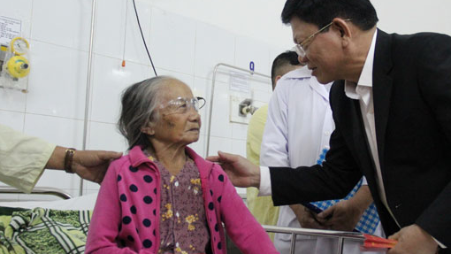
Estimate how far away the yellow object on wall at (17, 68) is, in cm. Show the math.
Opposite edges: (6, 67), (30, 67)
Real size ≈ 13.5 cm
Apparent size = 30 - 6 = 24 px
Focal length ≈ 510 px
Depth = focal length × real size / apparent size = 510 × 13.5 / 24 = 286.9 cm
